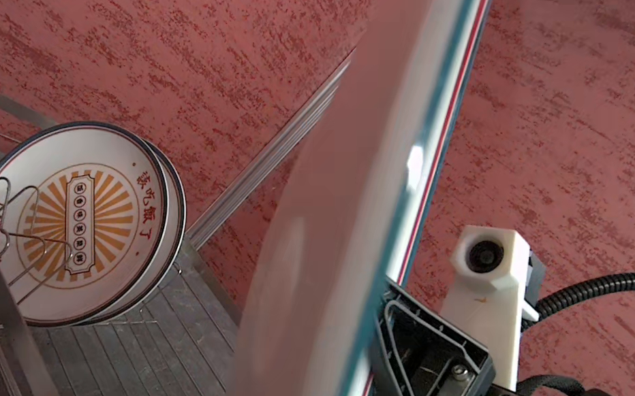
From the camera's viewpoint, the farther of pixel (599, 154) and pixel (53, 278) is pixel (599, 154).
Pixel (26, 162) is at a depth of 379 mm.
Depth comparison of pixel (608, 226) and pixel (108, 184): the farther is pixel (608, 226).
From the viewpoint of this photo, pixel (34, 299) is 335 mm away.
